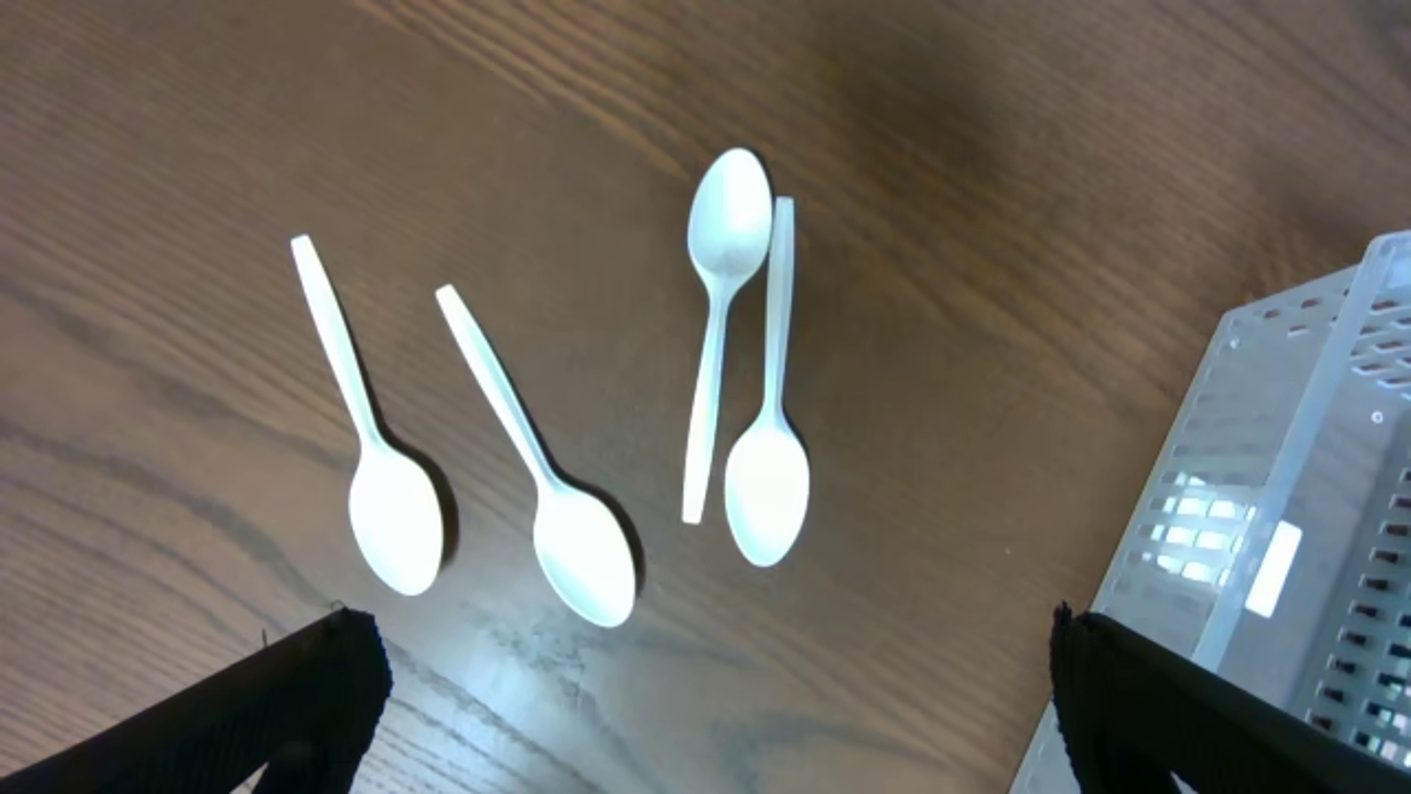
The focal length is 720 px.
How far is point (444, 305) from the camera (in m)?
0.325
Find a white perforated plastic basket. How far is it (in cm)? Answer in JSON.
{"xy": [1310, 581], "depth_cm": 33.6}
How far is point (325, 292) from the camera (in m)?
0.322
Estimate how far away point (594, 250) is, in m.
0.331
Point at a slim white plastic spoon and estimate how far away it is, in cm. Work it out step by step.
Pixel: (766, 466)
Edge pixels: (767, 265), (767, 565)
Span in pixels = 565 − 265 = 300 px
True span ≈ 13.6 cm
Depth = focal length × true span / span in pixels = 720 × 13.6 / 300 = 32.6 cm
